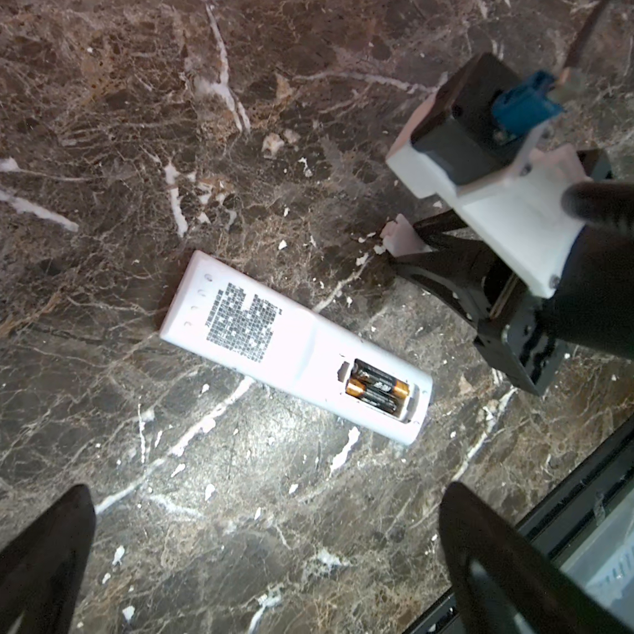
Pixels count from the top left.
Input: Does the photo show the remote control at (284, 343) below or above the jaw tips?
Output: above
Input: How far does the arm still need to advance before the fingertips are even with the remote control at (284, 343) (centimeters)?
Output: approx. 11.9 centimeters
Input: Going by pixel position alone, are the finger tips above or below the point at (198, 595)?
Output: above
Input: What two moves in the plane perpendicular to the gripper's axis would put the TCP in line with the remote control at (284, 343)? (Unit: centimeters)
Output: right by 1.4 centimeters; down by 3.5 centimeters
